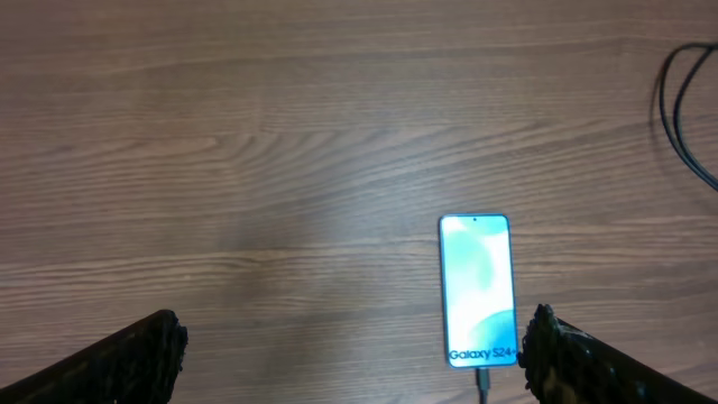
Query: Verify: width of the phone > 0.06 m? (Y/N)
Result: Y
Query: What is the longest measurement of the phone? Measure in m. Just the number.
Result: 0.156
